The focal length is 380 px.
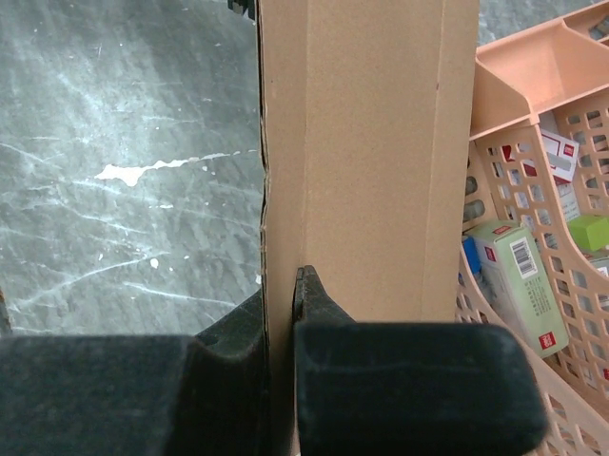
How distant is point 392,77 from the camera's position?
0.18 metres

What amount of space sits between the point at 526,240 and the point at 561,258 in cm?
2.8

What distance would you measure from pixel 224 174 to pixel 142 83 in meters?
0.10

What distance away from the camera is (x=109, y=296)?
1.098 feet

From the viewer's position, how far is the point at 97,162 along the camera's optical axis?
0.32 metres

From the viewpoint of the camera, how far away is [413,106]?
182 millimetres

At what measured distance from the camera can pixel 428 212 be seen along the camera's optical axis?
0.20 m

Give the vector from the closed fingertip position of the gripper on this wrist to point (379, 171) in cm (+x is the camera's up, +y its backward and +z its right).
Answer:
(4.3, -3.3, 3.6)

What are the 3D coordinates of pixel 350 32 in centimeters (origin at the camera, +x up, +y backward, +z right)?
(8.6, -16.6, 1.7)

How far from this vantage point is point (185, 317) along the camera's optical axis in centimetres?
34.3

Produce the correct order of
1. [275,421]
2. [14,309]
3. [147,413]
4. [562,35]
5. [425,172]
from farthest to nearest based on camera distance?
[14,309] → [562,35] → [425,172] → [275,421] → [147,413]

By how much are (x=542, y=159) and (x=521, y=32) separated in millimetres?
114

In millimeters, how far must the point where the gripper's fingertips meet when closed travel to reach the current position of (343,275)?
41

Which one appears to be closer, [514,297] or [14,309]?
[514,297]

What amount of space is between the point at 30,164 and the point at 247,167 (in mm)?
184

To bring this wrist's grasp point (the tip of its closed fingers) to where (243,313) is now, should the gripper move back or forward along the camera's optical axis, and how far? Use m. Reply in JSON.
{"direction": "back", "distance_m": 0.053}

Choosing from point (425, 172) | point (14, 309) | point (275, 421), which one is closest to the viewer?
point (275, 421)

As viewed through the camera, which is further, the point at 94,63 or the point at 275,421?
the point at 94,63

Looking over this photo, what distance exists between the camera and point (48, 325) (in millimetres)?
332

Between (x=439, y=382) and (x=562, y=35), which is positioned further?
(x=562, y=35)

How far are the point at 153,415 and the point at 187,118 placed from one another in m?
0.33

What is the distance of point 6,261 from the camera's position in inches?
12.72

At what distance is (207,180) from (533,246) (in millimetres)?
279

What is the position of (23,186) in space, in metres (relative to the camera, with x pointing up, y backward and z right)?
(0.033, -0.317, -0.247)

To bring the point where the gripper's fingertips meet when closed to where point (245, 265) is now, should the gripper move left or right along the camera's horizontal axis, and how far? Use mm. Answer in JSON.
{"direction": "left", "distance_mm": 57}

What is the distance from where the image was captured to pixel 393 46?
0.17m

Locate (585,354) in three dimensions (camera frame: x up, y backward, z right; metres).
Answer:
(-0.108, -0.309, 0.229)
